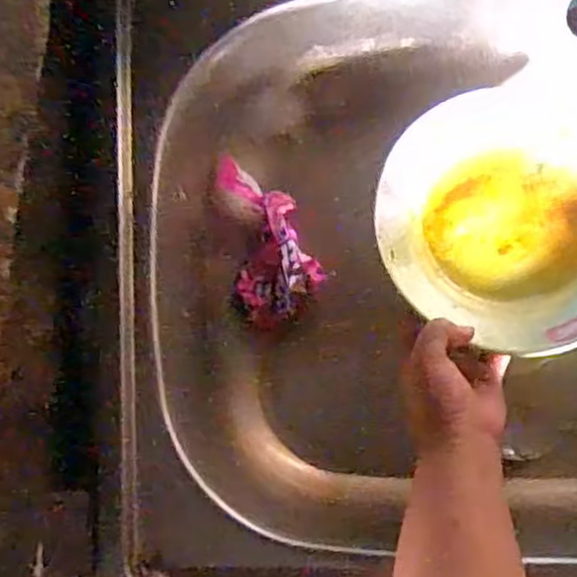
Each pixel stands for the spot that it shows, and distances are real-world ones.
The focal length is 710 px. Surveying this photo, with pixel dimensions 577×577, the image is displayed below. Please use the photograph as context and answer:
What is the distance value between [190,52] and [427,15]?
187 millimetres

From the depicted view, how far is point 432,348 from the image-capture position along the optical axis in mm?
489

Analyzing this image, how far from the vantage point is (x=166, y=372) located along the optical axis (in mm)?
534

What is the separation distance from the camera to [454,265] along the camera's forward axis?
1.775 feet

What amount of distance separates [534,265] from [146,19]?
338 mm

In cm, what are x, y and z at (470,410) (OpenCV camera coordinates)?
(12.3, 8.2, 47.4)

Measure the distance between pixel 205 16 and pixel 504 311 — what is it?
0.310 m

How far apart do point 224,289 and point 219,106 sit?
15.1 cm

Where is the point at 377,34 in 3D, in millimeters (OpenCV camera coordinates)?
(71, -203, 572)

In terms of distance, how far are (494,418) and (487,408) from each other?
0.010 metres

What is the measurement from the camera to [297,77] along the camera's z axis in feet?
1.980

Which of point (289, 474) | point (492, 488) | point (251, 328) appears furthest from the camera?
point (251, 328)

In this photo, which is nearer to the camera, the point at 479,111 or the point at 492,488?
the point at 492,488

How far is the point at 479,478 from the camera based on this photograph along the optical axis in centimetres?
45.4

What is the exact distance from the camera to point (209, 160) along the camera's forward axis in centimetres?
59.3

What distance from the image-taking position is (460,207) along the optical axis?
0.553m

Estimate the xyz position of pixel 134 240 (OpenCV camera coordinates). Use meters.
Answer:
(-0.112, -0.034, 0.523)

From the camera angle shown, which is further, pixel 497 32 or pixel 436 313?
pixel 497 32

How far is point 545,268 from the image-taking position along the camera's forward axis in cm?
53.0

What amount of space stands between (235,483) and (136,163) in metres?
0.256

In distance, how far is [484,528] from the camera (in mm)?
437

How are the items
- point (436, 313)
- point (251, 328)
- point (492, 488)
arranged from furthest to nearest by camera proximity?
1. point (251, 328)
2. point (436, 313)
3. point (492, 488)
